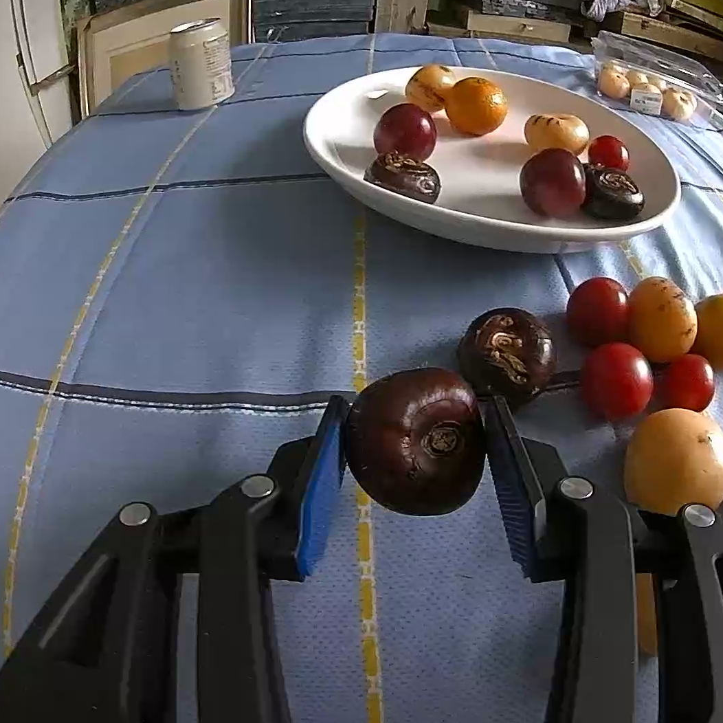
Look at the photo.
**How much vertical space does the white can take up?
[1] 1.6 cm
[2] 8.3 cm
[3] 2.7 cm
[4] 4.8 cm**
2

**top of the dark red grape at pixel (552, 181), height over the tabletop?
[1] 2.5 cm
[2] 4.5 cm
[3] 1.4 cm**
2

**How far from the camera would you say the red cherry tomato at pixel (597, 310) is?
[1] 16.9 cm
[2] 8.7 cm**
1

